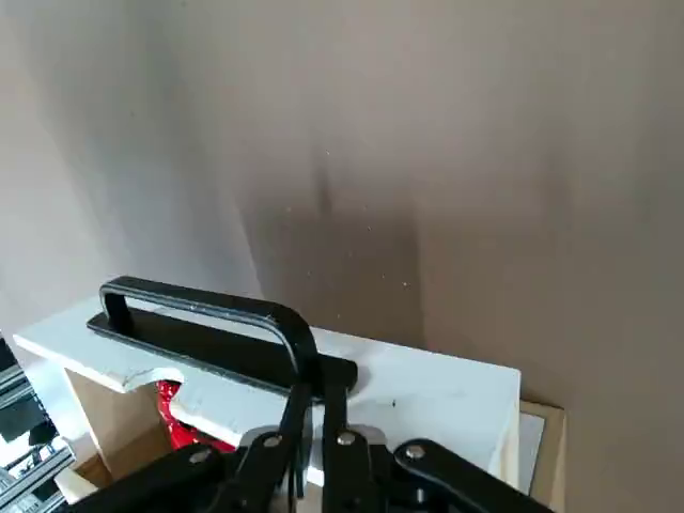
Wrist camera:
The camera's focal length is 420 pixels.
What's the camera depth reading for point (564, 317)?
The image puts point (564, 317) at a depth of 11 inches.
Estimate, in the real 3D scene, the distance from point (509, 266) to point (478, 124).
The segment joining point (509, 266) and point (478, 124) has a length of 4 inches.
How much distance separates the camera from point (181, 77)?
Point (181, 77) sits 14 inches from the camera.
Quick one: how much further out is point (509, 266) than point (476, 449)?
From the viewpoint, point (509, 266) is farther than point (476, 449) by approximately 5 inches.
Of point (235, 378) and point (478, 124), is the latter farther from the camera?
yes
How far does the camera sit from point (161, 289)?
From the look of it, point (161, 289) is 9 inches from the camera.
